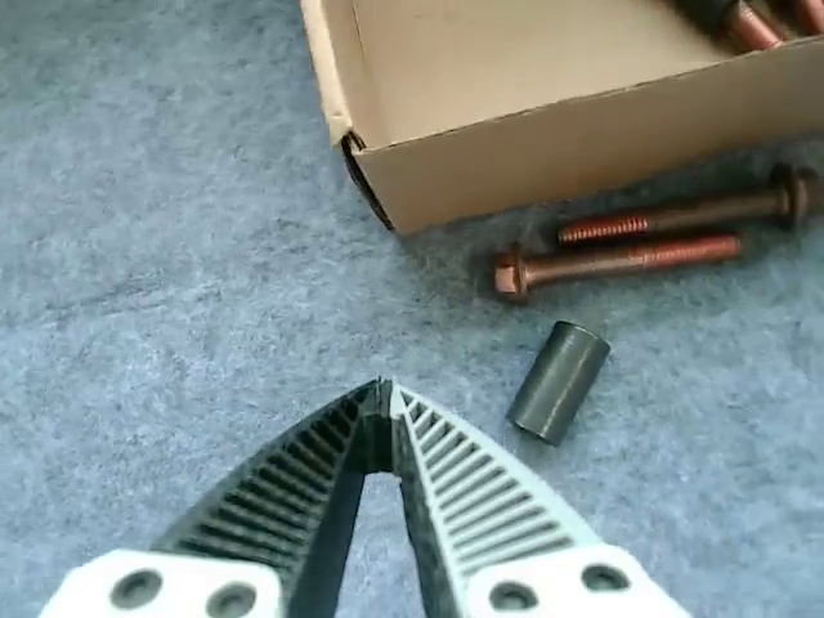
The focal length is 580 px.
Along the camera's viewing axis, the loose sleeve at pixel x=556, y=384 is 16.5 cm out.
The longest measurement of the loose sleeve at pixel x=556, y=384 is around 3.4 cm.
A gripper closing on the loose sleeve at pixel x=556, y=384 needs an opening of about 1.7 cm.
